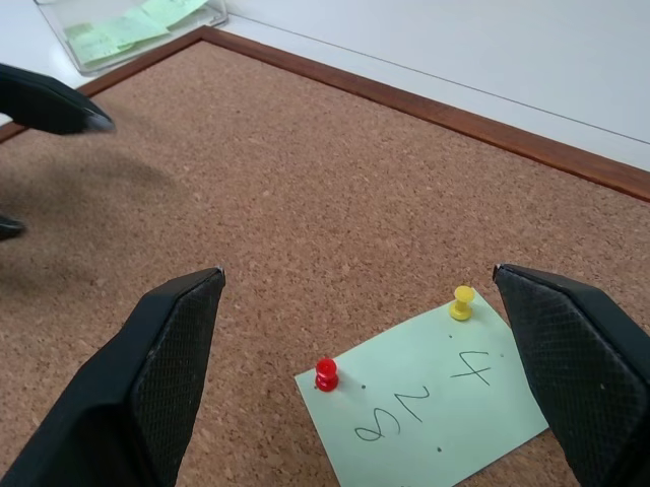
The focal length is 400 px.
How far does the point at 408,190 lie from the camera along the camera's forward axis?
0.190 m

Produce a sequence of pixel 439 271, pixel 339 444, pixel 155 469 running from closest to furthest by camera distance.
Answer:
1. pixel 155 469
2. pixel 339 444
3. pixel 439 271

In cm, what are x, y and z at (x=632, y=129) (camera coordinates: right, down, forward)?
(17.5, -6.5, 22.1)

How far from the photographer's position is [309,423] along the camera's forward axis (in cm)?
12.8

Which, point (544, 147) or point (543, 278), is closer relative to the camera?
point (543, 278)

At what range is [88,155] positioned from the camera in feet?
0.771

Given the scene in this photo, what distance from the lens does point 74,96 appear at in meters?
0.185

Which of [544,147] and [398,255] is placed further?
[544,147]

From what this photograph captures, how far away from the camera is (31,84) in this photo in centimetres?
18.1

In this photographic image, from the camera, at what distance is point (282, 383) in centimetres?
13.7

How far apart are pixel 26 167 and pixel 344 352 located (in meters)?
0.220

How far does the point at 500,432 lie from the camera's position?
0.120 metres

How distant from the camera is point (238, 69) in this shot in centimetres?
28.5

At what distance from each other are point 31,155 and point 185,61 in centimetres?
12.8

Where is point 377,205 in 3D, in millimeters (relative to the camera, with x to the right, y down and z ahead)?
(27, -18, 186)

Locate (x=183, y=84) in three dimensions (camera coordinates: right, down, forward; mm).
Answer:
(-96, -112, 279)

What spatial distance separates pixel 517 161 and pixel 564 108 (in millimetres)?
79

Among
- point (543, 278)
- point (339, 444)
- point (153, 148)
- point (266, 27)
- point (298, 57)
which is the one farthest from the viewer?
point (266, 27)

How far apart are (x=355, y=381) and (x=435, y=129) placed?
0.481 ft

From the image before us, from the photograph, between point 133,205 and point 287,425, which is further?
point 133,205

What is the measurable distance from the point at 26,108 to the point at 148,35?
211 millimetres

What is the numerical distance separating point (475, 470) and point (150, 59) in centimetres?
33.3

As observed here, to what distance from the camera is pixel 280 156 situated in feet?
0.708
